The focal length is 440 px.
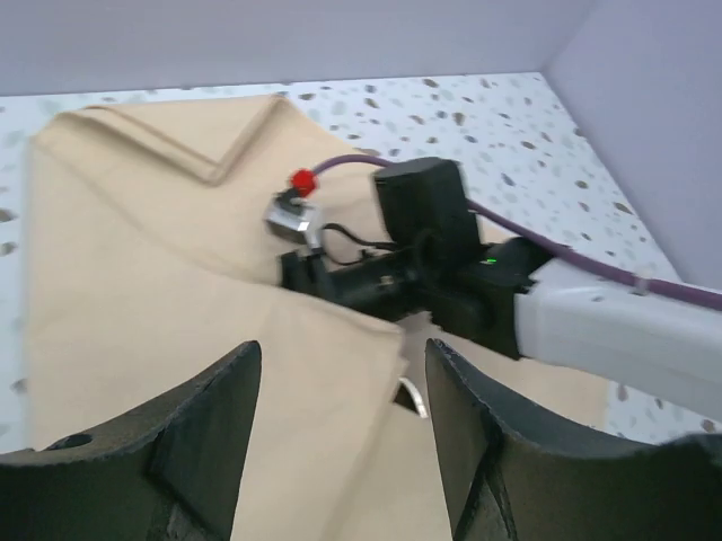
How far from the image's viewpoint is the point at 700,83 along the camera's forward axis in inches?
20.57

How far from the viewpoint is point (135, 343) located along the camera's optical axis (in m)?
0.349

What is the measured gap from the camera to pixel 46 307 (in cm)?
34.1

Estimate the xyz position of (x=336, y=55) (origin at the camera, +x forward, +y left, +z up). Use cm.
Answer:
(52.4, 3.8, 26.2)

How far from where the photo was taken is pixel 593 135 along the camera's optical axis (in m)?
0.655

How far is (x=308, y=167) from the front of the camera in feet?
1.567

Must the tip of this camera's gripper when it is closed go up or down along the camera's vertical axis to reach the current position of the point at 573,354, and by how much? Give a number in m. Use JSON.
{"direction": "down", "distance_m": 0.022}

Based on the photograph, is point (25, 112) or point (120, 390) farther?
point (25, 112)

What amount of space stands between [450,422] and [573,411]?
1.300 ft

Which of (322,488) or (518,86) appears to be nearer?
(322,488)

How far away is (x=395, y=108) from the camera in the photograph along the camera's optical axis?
56.1 centimetres

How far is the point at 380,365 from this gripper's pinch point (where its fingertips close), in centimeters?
19.9

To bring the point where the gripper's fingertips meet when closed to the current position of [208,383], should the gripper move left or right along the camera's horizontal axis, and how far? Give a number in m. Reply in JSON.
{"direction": "left", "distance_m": 0.029}

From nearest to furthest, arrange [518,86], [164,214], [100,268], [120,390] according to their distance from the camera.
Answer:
[120,390] → [100,268] → [164,214] → [518,86]

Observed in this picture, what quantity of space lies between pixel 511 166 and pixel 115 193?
1.518 feet

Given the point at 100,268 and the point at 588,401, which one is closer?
the point at 100,268

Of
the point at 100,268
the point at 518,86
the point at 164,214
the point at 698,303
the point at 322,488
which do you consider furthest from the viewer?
the point at 518,86

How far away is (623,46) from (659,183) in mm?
192

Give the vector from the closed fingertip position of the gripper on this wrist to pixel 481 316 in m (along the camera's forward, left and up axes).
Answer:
(0.135, -0.081, -0.003)

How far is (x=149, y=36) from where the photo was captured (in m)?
0.417

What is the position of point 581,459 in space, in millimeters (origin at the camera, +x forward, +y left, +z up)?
(46, -22, -19)

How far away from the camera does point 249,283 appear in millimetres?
397

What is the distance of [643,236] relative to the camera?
0.598 metres

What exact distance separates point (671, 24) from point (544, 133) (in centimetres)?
18.5

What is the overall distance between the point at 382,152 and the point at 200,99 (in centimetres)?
20.6

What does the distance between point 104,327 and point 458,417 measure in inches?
13.33

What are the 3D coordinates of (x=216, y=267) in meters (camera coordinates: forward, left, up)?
(0.396, 0.138, 0.006)
